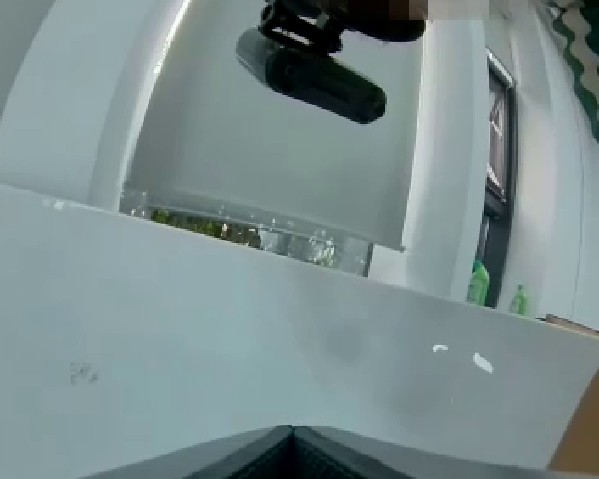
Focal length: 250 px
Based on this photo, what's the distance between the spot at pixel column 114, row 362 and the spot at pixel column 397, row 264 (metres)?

about 0.776 metres

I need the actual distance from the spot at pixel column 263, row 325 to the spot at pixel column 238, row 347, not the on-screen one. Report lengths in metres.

about 0.044 metres

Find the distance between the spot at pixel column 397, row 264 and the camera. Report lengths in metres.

about 0.795 metres

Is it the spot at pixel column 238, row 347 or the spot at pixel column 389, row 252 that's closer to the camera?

the spot at pixel column 238, row 347

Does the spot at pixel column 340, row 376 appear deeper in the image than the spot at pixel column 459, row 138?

no

